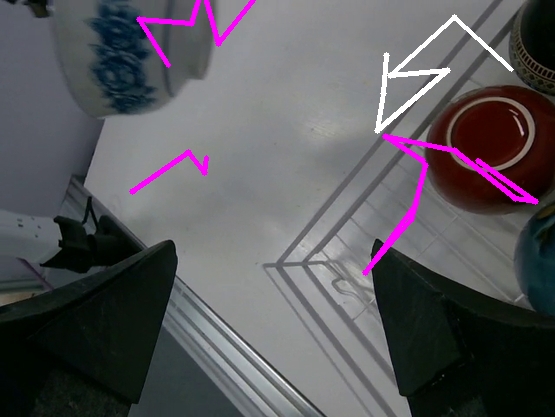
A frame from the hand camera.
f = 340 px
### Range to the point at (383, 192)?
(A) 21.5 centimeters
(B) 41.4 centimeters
B

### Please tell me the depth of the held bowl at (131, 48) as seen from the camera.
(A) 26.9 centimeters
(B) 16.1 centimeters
B

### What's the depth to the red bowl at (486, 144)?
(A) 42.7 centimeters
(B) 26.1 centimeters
B

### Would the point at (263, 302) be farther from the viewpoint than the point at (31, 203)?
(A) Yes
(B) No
B

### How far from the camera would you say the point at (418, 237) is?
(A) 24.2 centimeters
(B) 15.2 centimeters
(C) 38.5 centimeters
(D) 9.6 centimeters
C

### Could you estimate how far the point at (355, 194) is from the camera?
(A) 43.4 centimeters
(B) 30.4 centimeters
A

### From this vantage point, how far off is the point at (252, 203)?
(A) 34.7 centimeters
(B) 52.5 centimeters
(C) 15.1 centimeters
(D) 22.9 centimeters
B

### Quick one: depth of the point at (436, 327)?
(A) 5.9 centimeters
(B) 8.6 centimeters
B

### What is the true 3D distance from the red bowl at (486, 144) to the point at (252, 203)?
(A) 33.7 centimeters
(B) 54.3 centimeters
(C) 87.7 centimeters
A

